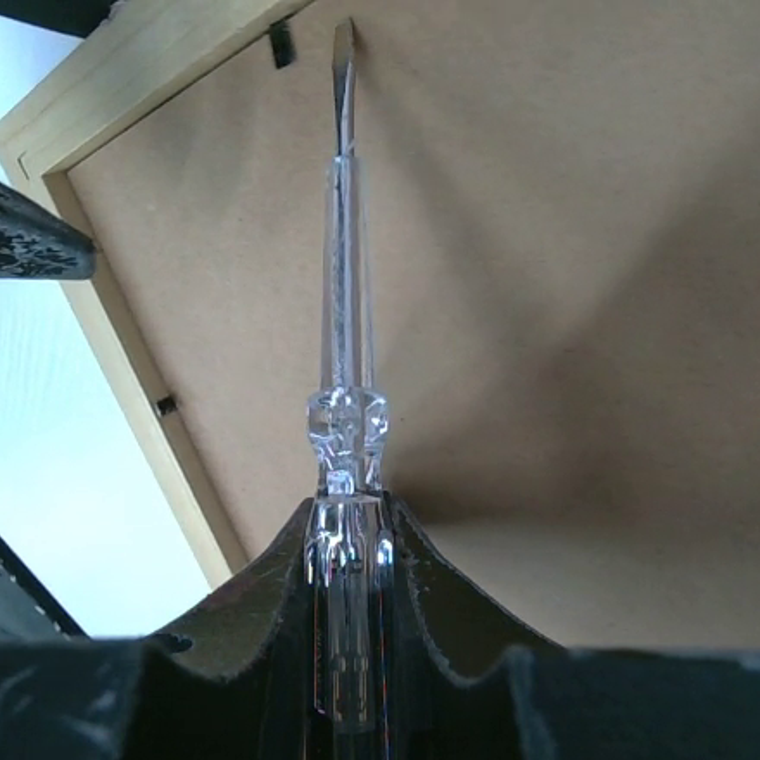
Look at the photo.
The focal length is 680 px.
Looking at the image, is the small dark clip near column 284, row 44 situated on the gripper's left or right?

left

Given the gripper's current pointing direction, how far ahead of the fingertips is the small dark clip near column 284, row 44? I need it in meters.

~0.045 meters

